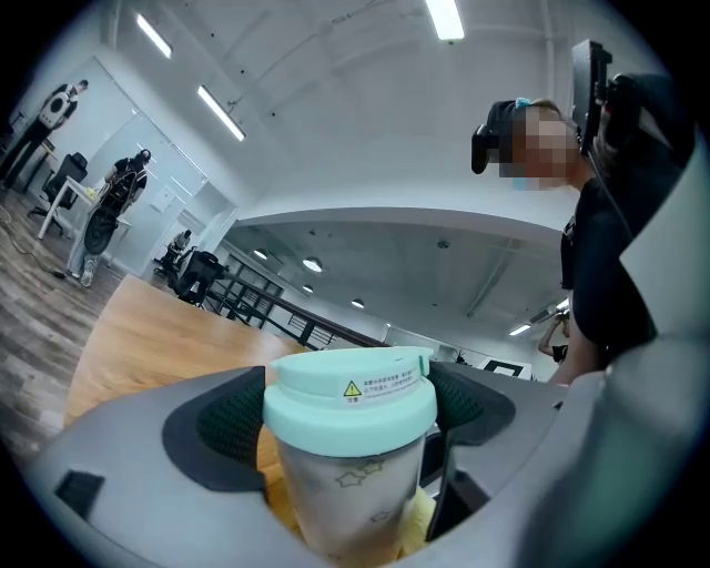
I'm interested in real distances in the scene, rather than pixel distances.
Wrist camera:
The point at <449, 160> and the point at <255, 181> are 4.00 meters apart.
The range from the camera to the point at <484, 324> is 4.83 meters.
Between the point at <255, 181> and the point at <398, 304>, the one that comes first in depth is the point at <255, 181>.
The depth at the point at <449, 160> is 1.53 meters.
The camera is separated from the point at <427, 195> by 1.42 meters.
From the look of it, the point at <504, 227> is 1.08 meters from the camera.
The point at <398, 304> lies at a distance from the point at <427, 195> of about 5.02 meters.
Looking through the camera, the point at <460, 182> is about 1.34 meters away.
